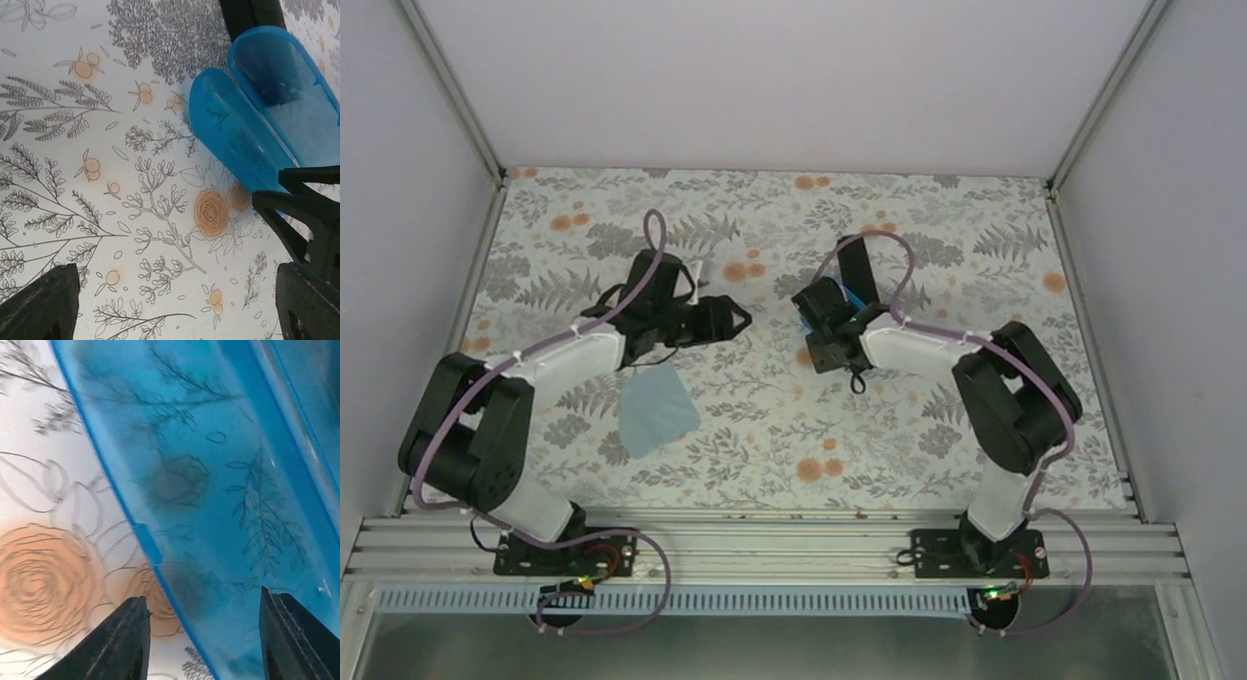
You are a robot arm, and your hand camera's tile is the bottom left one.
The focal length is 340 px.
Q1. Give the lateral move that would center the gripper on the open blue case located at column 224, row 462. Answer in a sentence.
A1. It comes to 4 mm right.

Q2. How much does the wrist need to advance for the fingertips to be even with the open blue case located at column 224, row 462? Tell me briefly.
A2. Around 40 mm forward.

